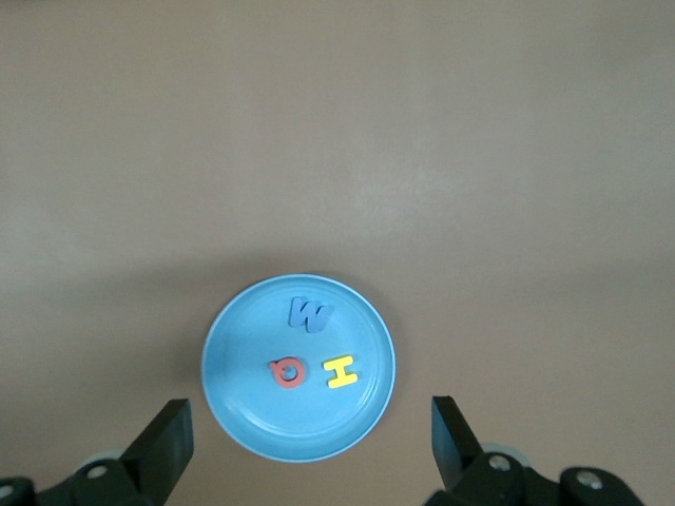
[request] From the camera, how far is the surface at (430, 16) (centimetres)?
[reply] About 43.1 centimetres
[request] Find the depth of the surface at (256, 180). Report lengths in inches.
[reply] About 16.9 inches
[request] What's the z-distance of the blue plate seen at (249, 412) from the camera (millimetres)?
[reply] About 430 millimetres
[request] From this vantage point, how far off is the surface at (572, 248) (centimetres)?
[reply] About 45.2 centimetres
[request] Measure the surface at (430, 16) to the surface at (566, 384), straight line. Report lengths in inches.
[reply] About 17.1 inches
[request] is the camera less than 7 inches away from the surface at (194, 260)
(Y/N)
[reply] N
